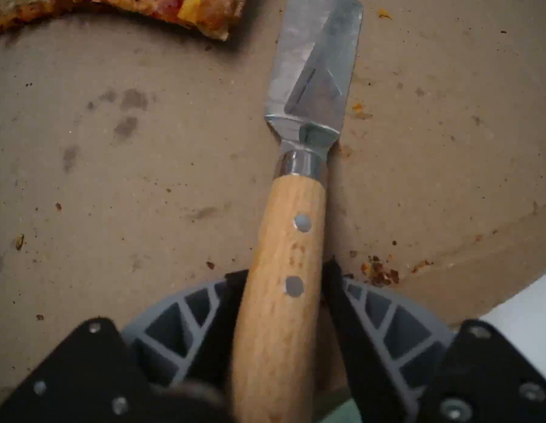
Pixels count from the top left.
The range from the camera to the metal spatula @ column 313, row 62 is 16.5 cm.
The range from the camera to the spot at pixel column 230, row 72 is 16.1 cm.
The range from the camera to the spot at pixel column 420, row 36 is 18.8 cm.
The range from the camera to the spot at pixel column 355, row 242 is 13.9 cm.
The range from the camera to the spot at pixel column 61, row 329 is 11.6 cm.
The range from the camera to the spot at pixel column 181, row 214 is 13.5 cm.
